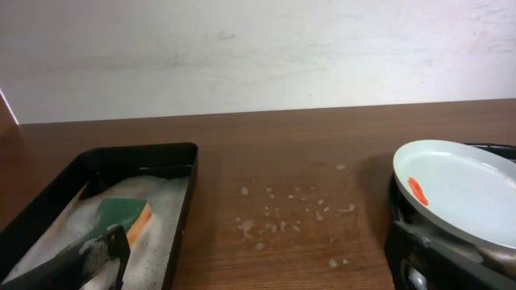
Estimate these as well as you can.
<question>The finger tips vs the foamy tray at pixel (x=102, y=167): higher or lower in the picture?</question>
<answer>Lower</answer>
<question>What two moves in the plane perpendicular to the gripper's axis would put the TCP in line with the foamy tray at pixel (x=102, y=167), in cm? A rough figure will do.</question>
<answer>24 cm to the left; 14 cm down</answer>
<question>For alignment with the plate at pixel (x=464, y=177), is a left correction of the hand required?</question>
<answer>Nope</answer>
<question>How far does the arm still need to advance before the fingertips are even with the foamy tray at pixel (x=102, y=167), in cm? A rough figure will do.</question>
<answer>28 cm</answer>
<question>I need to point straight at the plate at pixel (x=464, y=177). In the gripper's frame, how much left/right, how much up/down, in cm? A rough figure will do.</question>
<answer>29 cm to the right; 13 cm down</answer>
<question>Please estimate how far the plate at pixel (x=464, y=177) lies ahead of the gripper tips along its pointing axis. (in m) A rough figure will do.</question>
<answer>0.24 m</answer>
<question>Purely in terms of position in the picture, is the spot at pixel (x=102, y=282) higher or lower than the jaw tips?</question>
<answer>Lower</answer>
